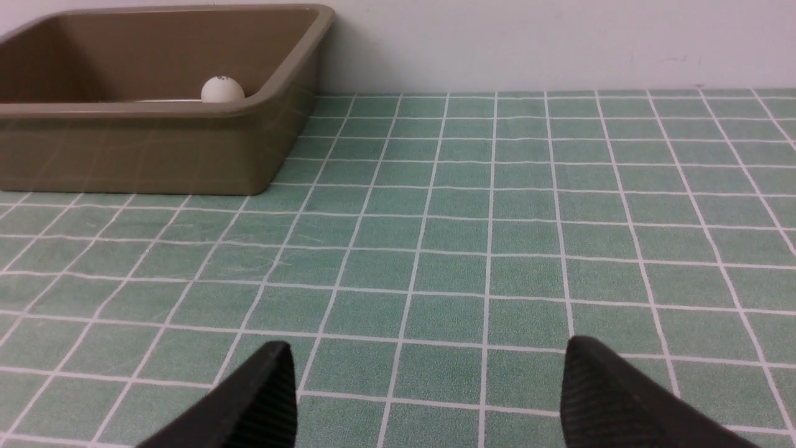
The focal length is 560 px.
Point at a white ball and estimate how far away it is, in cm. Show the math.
Location: (222, 91)
Endpoints: (202, 89), (242, 89)
Size in pixels = 242 - 202 = 40 px
Real size: about 3.6 cm
Distance = focal length * real size / size in pixels = 560 * 3.6 / 40 = 50.4 cm
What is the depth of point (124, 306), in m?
0.36
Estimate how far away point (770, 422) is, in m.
0.27
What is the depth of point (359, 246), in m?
0.39
